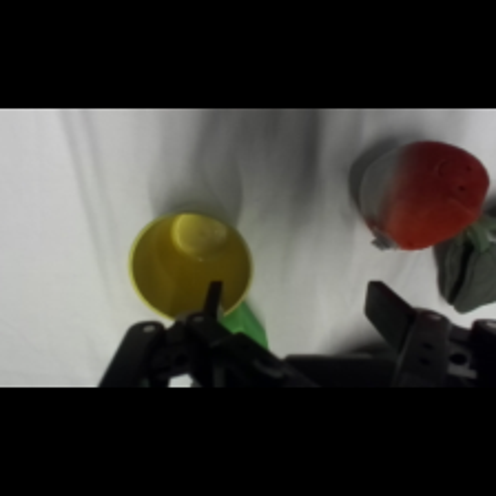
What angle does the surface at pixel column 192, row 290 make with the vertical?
16°
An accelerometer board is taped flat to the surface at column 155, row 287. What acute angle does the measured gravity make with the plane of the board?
2°
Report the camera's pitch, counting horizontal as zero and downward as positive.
71°
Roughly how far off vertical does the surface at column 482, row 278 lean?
70°
